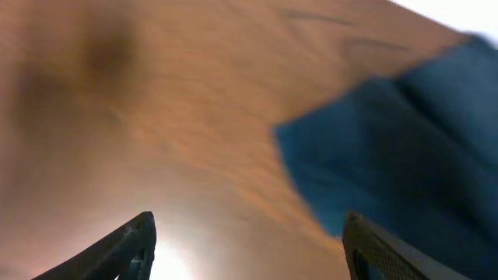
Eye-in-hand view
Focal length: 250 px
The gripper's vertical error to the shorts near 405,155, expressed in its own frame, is 7.4cm down.
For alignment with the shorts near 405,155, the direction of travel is right.
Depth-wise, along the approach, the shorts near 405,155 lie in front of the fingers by 19.8cm.
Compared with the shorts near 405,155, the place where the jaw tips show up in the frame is lower.
